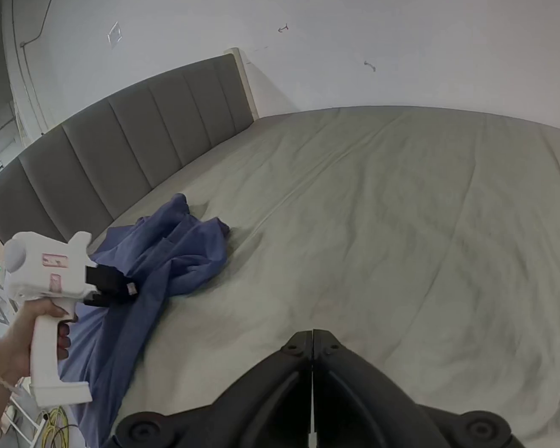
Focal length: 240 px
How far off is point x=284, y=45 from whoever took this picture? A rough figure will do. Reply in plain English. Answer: That's 34 inches.
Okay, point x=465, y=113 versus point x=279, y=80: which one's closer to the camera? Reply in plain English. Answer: Point x=465, y=113 sits closer.
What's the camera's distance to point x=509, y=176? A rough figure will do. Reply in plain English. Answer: Depth: 12 inches.
